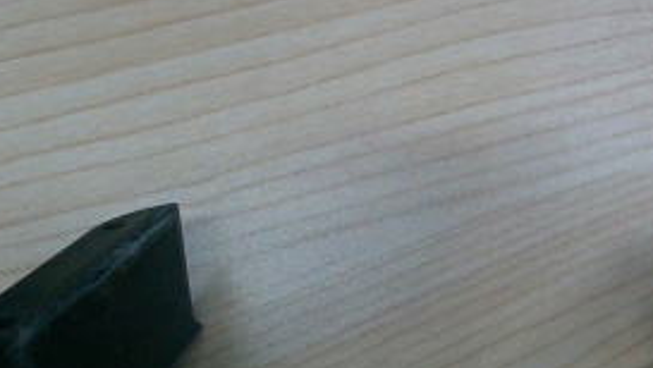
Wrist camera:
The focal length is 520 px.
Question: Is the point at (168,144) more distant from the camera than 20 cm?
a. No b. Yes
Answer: a

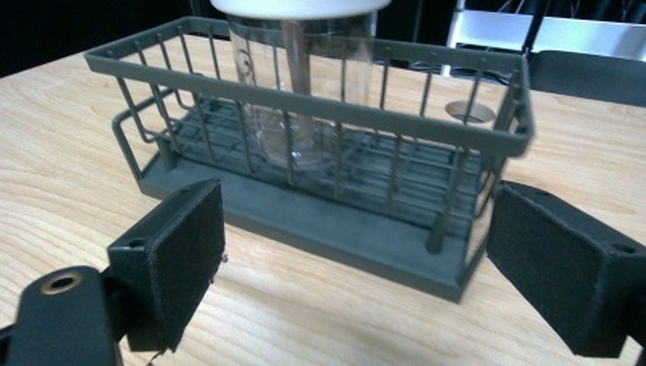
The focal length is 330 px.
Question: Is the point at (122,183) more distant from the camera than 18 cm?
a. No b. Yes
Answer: b

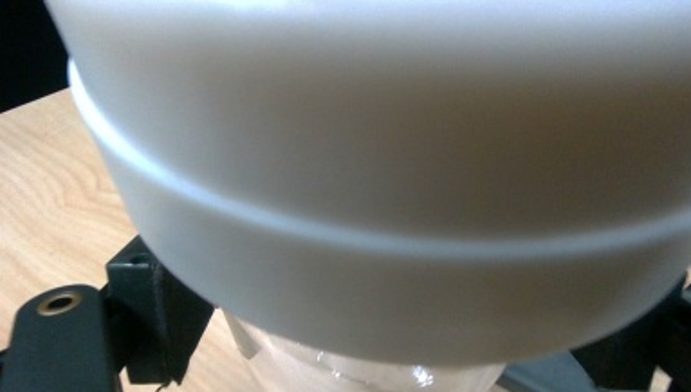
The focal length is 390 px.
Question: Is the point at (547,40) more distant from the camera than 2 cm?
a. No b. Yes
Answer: b

